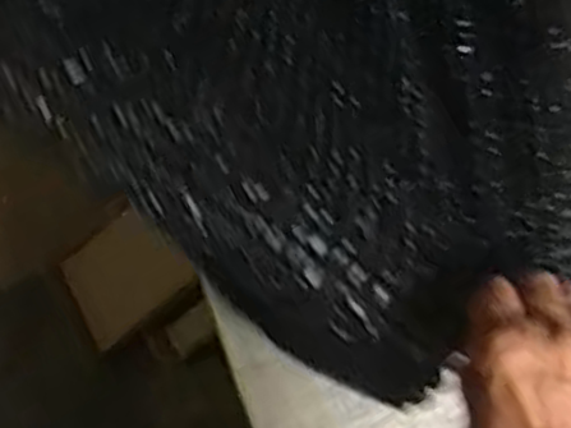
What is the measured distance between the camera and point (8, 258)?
136.3 cm

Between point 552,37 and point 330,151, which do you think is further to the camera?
point 552,37

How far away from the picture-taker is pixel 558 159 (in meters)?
0.507

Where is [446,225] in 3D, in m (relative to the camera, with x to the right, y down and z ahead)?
(0.080, 0.006, 0.447)

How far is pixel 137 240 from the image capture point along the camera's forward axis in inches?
52.87

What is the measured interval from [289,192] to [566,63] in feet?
0.785

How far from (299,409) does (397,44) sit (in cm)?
23.1

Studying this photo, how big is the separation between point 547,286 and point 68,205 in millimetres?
1054

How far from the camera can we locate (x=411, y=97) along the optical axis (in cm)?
50.1

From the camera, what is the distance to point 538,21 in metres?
0.572

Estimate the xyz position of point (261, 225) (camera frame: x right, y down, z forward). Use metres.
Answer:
(-0.011, 0.005, 0.416)

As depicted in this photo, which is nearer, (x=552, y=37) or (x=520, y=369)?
(x=520, y=369)

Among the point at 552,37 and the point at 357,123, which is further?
the point at 552,37

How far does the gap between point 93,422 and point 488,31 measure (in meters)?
0.942

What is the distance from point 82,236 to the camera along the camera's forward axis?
1358 mm

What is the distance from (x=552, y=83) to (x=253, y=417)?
0.902ft

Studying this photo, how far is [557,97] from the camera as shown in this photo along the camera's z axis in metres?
0.539

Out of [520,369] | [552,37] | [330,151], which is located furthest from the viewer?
[552,37]

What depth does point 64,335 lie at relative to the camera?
4.414ft

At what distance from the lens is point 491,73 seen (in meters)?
0.533

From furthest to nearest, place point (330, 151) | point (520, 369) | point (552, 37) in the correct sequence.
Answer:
point (552, 37) > point (330, 151) > point (520, 369)

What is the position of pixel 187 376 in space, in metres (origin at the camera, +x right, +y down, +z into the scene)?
(-0.141, 0.232, 1.299)

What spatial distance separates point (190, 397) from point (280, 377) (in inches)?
29.33
